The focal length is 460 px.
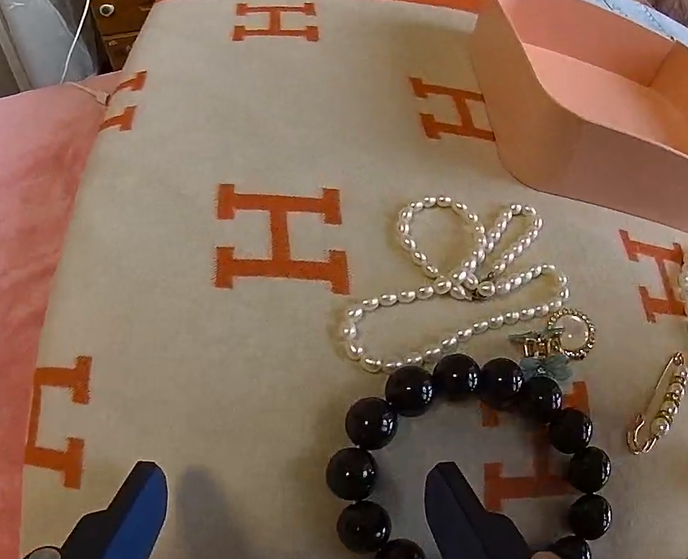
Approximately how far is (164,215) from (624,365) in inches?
7.32

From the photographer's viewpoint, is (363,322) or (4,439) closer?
(363,322)

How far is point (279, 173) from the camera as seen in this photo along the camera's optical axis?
6.81 inches

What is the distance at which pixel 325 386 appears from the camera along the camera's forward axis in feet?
0.451

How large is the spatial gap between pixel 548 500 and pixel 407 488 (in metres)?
0.050

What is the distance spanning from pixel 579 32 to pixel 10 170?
45.6 centimetres

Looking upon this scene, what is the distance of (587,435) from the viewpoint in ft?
0.416

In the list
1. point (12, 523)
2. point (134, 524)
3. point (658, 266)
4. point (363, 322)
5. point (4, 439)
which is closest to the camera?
point (134, 524)

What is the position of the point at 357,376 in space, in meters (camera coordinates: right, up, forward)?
(0.004, -0.030, 0.140)

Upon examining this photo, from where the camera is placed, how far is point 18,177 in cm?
32.1

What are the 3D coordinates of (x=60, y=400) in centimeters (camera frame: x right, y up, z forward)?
(-9.4, -3.8, 12.6)

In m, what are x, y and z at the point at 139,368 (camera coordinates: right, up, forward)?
(-0.066, -0.027, 0.134)

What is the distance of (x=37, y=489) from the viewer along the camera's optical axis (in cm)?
11.1

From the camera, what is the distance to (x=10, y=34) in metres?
0.692

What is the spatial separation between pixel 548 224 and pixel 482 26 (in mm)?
112

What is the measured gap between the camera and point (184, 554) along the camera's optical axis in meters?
0.110

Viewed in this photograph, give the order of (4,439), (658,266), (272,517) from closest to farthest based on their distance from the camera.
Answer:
1. (272,517)
2. (658,266)
3. (4,439)

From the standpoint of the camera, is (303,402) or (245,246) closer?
(303,402)

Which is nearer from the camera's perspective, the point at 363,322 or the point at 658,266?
the point at 363,322

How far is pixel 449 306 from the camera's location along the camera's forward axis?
6.07 inches

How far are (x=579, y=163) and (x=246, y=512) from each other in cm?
17.8

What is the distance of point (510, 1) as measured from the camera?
0.212 m

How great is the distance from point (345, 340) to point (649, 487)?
0.131 m
